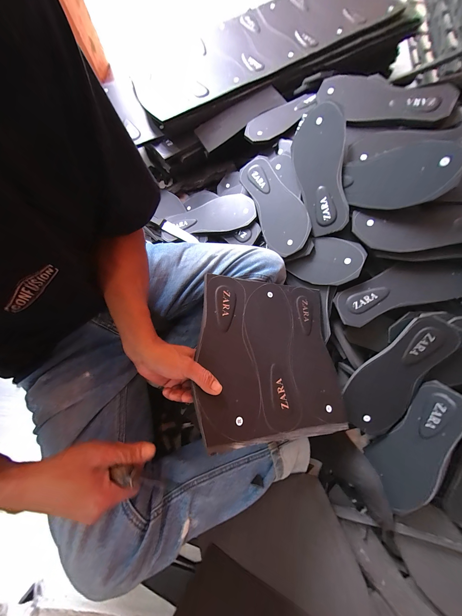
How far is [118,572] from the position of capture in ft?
0.85

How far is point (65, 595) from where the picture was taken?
0.39 meters

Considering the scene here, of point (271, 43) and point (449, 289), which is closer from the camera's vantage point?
point (449, 289)

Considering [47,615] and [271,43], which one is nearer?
[47,615]

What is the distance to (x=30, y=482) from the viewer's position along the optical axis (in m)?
0.21

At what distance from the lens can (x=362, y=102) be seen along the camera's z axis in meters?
0.47

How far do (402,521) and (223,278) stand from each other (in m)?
0.52

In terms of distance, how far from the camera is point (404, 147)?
1.209ft

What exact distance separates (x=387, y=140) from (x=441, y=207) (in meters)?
0.16

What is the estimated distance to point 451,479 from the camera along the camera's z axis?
0.36 meters

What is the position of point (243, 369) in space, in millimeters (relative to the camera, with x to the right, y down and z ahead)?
(18, 94, 320)

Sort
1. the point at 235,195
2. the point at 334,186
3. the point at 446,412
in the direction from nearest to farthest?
the point at 446,412 → the point at 334,186 → the point at 235,195

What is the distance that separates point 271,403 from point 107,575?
28.8 cm

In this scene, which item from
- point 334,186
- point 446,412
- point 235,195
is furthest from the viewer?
point 235,195

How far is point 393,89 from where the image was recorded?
41.1cm

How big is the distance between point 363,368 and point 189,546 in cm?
48.4

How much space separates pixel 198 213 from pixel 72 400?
48.0cm

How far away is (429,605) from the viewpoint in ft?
1.10

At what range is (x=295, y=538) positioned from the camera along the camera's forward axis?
376 mm

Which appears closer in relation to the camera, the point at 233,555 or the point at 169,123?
the point at 233,555

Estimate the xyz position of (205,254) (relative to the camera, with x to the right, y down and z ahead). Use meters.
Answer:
(-0.051, -0.108, 0.424)

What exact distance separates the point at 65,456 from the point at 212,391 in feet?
0.56

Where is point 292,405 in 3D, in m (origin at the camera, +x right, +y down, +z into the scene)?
(0.098, 0.156, 0.336)
